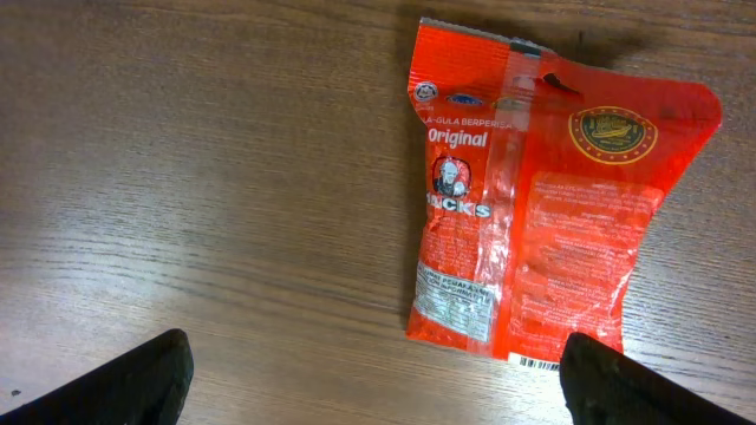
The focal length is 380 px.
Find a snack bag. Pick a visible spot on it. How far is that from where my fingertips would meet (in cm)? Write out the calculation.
Where the fingertips would meet: pixel (373, 351), depth ≈ 9.5 cm
Snack bag: pixel (565, 141), depth ≈ 13.9 cm
Ahead = object depth - fingertip depth = 13.9 - 9.5 = 4.4 cm
Right of the fingertips ≈ 7.0 cm
Down from the fingertips ≈ -6.0 cm
Distance = √(ahead² + right² + down²) = √(4.4² + 7.0² + (-6.0)²) = 10.2 cm
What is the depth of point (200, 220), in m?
0.223
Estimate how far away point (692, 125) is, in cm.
13.5
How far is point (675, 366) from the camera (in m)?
0.213
